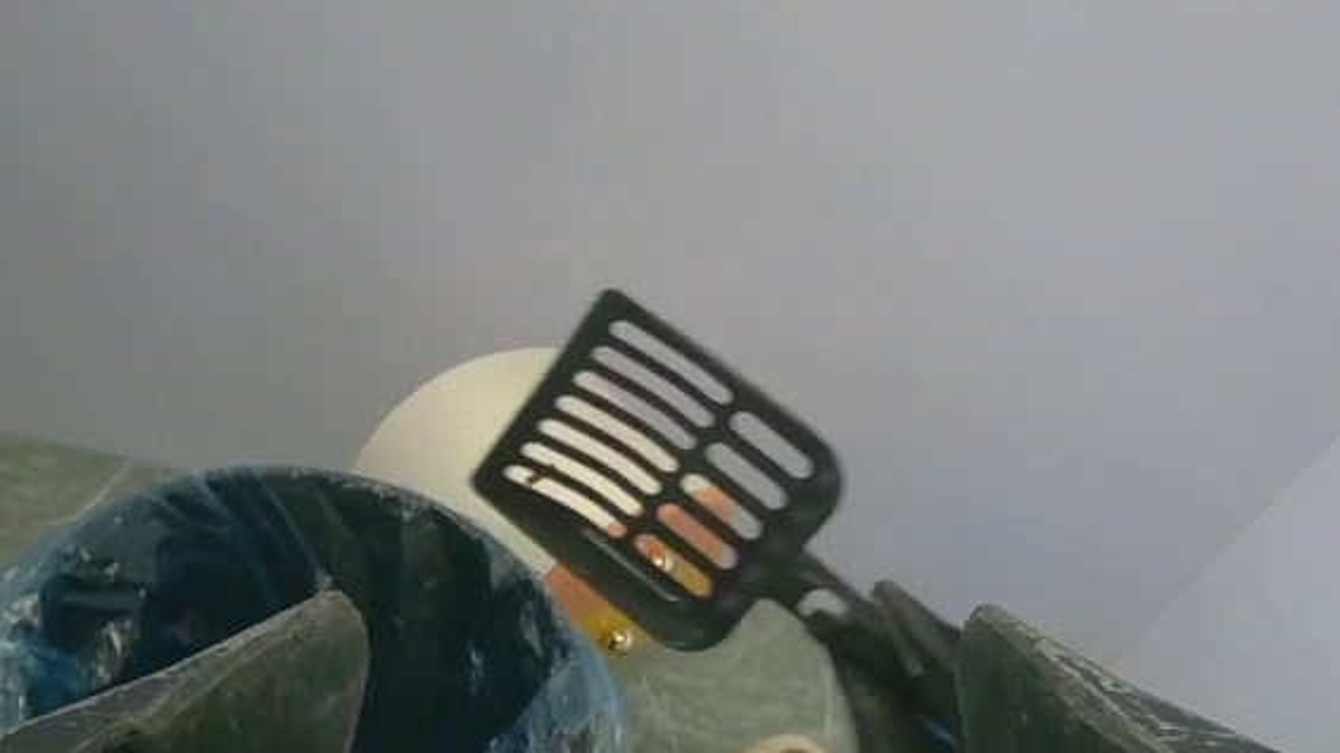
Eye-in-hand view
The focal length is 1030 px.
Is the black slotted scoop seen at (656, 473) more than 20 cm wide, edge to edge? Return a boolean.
false
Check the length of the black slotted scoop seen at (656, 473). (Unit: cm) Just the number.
13.8
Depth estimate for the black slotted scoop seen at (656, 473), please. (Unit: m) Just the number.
0.392
